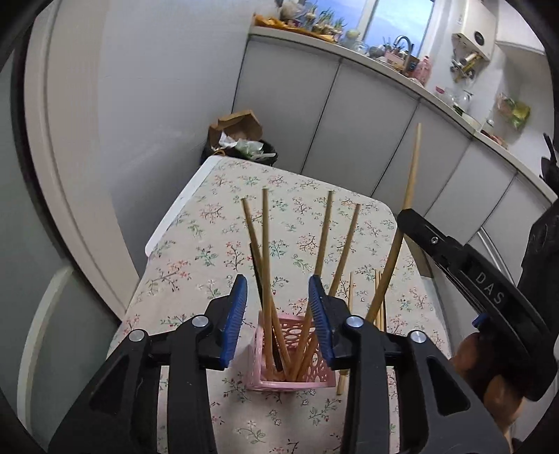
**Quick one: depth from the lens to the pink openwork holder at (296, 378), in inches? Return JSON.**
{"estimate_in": 8.3}

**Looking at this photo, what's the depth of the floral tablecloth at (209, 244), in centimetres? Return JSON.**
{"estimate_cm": 36.2}

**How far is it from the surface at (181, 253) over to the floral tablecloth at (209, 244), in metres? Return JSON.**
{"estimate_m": 0.055}

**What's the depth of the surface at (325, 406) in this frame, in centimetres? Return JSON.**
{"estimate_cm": 21.2}

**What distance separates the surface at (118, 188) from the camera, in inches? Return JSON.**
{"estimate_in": 13.2}

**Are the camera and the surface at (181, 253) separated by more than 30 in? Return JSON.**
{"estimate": false}

